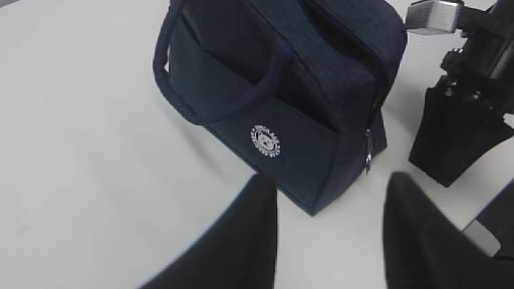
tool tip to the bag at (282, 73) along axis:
24.1 centimeters
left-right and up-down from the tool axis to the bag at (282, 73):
3.3 centimeters to the left; 5.6 centimeters down
